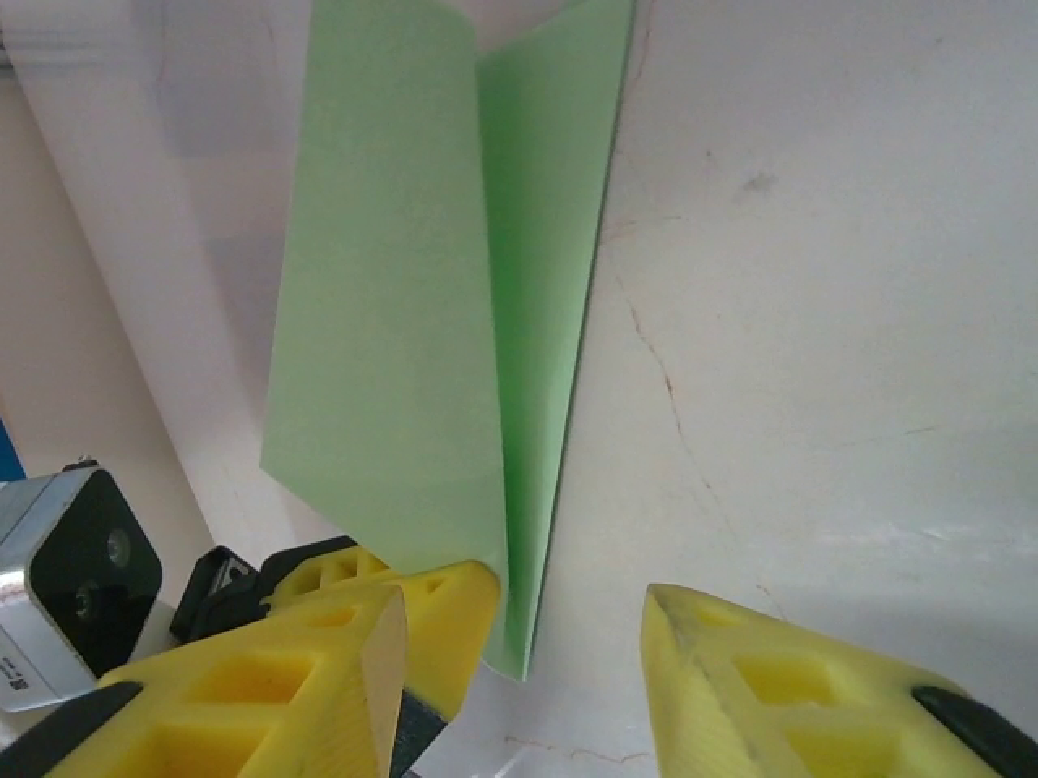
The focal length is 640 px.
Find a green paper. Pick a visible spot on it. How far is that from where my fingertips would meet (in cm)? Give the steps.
Where the fingertips would meet: at (525, 616), depth ≈ 9.4 cm
Green paper: at (386, 422), depth ≈ 14.9 cm
Ahead = object depth - fingertip depth = 14.9 - 9.4 = 5.5 cm
Right of the fingertips ≈ -3.1 cm
Down from the fingertips ≈ -2.6 cm
Straight-line distance = √(ahead² + right² + down²) = √(5.5² + (-3.1)² + (-2.6)²) = 6.8 cm
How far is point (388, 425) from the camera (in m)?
0.150
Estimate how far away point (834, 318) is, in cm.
10.6
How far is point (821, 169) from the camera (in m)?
0.099
